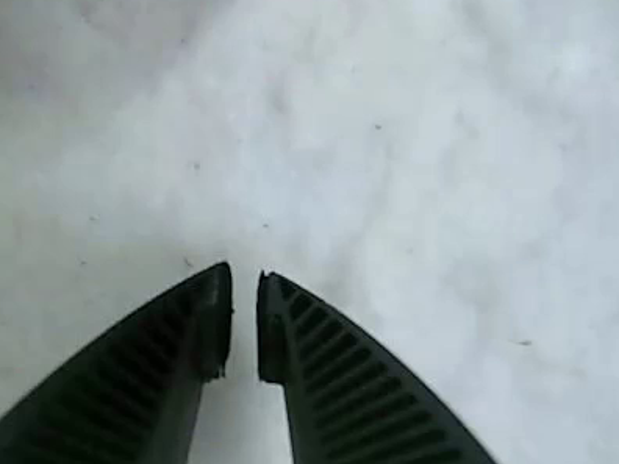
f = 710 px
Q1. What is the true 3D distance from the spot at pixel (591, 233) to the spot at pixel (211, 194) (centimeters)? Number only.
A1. 8.1

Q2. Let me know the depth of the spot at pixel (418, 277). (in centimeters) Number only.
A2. 15.4

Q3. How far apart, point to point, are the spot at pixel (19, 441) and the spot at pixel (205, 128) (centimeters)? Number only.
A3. 8.6

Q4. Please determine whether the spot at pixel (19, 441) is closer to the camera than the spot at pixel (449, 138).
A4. yes

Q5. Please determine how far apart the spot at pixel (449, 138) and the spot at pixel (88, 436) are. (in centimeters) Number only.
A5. 10.0

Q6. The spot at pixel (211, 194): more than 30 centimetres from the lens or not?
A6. no

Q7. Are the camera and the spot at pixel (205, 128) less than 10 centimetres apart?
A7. no

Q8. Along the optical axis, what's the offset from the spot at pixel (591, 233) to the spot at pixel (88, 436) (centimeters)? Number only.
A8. -6.5

